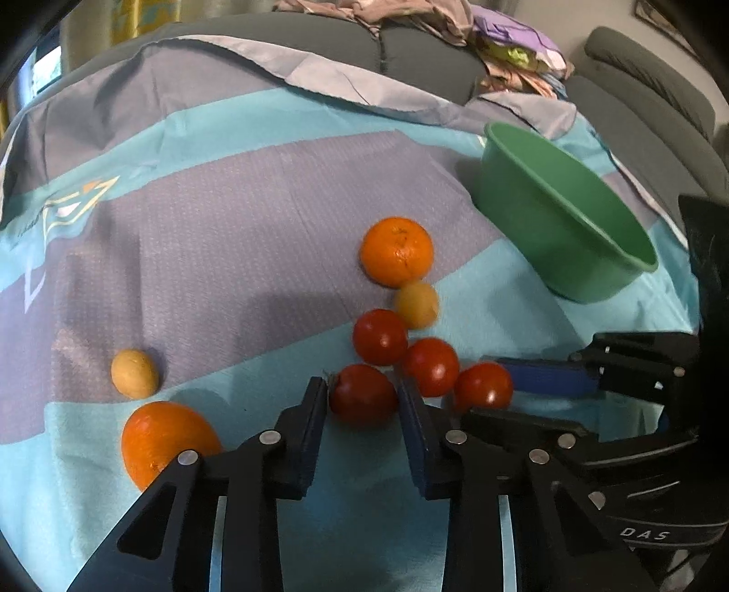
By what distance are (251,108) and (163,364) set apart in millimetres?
367

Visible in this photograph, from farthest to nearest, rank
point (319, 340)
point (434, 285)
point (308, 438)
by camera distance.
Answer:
1. point (434, 285)
2. point (319, 340)
3. point (308, 438)

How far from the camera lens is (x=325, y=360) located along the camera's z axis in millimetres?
138

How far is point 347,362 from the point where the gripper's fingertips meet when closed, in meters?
0.015

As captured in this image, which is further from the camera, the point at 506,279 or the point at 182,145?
the point at 182,145

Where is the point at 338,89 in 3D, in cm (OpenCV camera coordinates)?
(-3.6, -33.1, 32.1)

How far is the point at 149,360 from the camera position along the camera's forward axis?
10.6 cm

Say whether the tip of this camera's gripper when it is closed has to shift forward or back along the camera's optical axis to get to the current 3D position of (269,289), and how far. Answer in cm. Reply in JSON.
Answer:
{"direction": "forward", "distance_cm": 2.4}

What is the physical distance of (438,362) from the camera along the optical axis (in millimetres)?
122

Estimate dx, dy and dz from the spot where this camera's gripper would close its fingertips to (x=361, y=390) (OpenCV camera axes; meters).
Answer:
(0.000, -0.003, -0.022)

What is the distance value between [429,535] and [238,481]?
0.286ft

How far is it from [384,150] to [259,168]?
0.366ft

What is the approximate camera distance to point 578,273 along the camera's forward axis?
0.157 metres

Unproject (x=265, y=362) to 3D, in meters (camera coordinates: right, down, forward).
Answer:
(-0.049, 0.025, 0.132)

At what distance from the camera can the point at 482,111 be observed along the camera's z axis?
412 mm

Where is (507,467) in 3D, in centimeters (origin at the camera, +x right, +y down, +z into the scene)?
(4.1, 4.4, 6.2)

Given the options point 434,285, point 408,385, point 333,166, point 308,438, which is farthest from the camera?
point 333,166

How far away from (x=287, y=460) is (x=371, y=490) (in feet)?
0.182

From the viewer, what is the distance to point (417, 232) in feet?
0.495

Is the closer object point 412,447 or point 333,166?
point 412,447

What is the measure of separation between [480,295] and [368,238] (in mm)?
76

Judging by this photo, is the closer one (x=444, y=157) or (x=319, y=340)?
(x=319, y=340)

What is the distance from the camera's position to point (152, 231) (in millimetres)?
153

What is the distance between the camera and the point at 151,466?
6.4 cm

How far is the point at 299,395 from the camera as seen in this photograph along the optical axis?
0.415 ft

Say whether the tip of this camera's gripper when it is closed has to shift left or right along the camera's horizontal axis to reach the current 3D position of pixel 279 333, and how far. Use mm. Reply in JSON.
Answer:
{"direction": "left", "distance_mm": 44}

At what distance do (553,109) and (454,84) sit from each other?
0.781 feet
